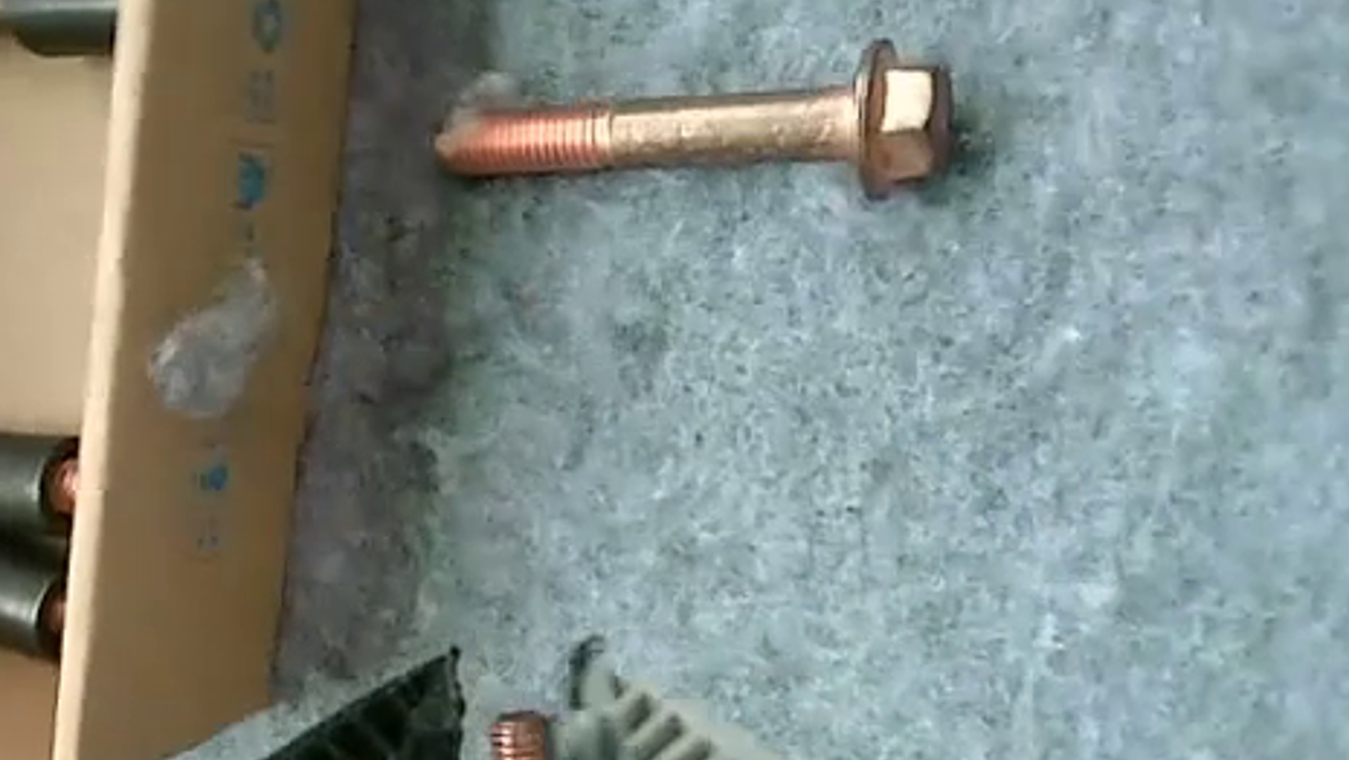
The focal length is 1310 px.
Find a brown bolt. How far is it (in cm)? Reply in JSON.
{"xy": [886, 120], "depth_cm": 16.9}
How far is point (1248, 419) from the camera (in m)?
0.167
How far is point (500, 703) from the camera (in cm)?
21.6
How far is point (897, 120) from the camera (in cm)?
16.8
